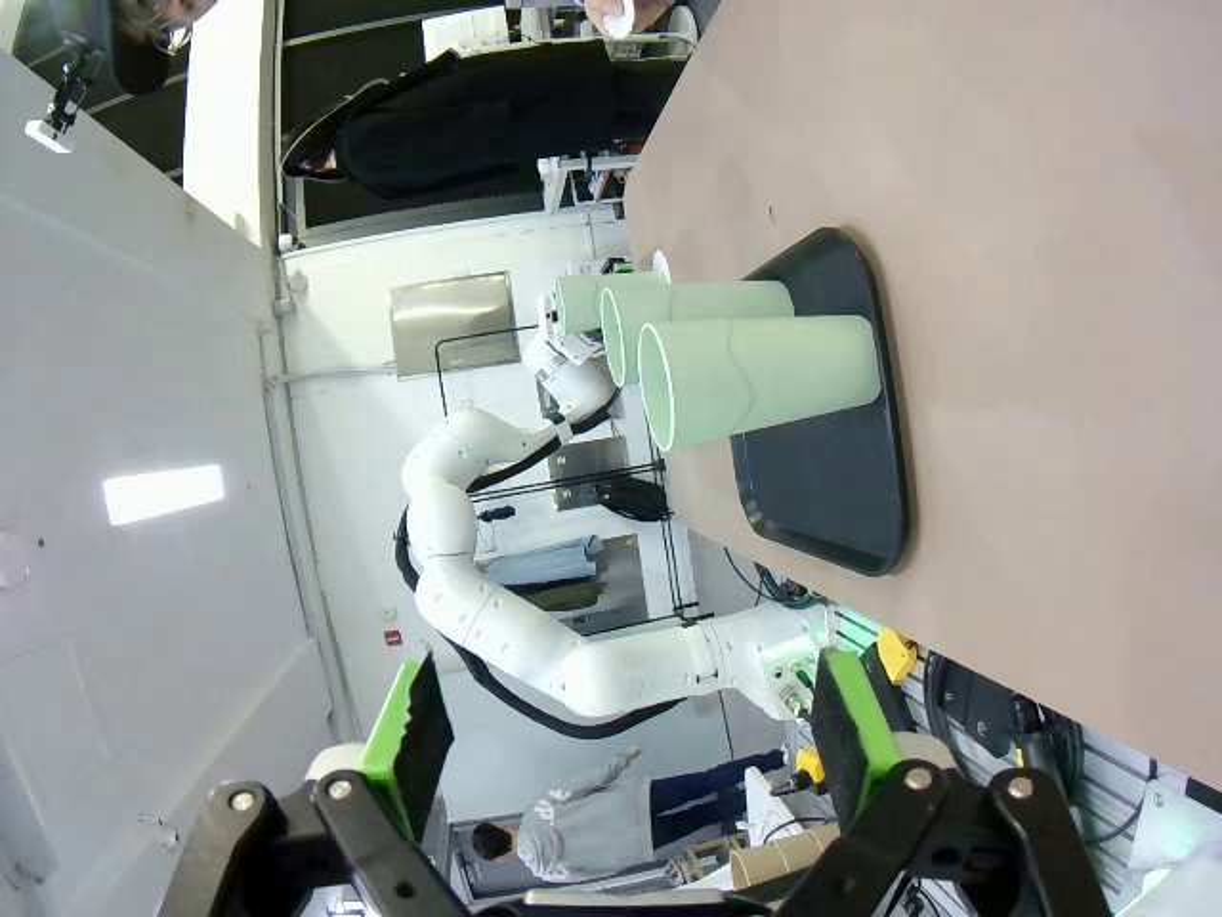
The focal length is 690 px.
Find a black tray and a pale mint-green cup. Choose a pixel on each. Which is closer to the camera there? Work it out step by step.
Black tray: pixel (821, 478), depth ≈ 58.3 cm
Pale mint-green cup: pixel (718, 377), depth ≈ 42.1 cm
Compare the depths: 42.1 < 58.3
Closer to the camera: pale mint-green cup
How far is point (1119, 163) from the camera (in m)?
0.218
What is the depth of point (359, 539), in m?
4.243
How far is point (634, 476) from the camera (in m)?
4.263
